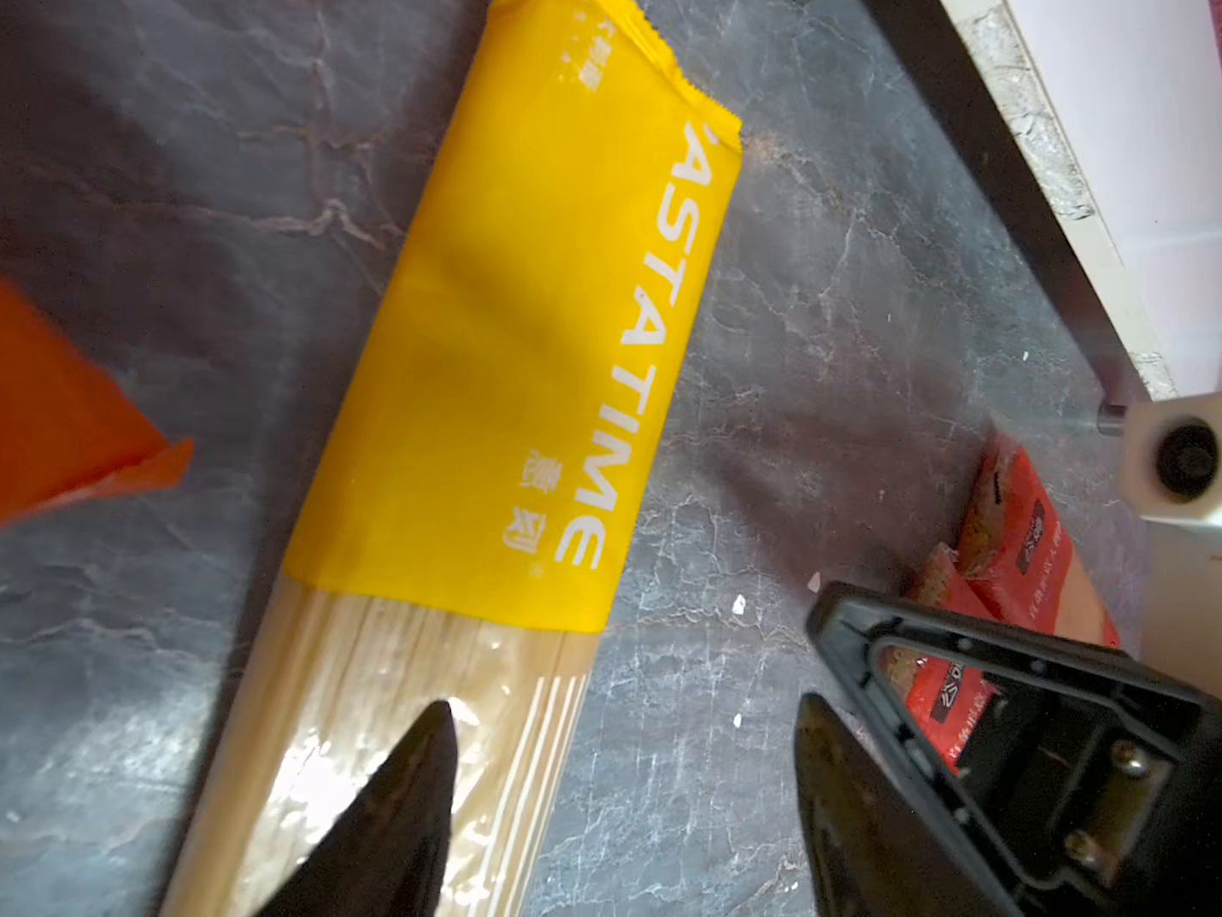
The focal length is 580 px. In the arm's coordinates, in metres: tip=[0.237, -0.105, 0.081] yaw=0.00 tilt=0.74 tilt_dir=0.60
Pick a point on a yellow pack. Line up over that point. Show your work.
Yellow pack: at (474, 498)
Spot straight below the gripper: (485, 619)
Offset right in the picture ≈ -0.002 m
Offset up in the picture ≈ 0.027 m
Picture right, in the arm's axes = (cos(yaw), sin(yaw)) = (cos(0.00), sin(0.00)) = (1.000, 0.000)
Picture up, in the arm's axes = (-sin(yaw), cos(yaw)) = (0.000, 1.000)
Move = offset right * picture right + offset up * picture up = -0.002 * (1.000, 0.000) + 0.027 * (0.000, 1.000) = (-0.002, 0.027) m
Target = tip + move = (0.237, -0.105) + (-0.002, 0.027) = (0.235, -0.078) m
Length of the move = sqrt((-0.002)^2 + 0.027^2) = 0.027 m
Lined up to begin with (within 0.02 m)? 0.027 >= 0.02, so no
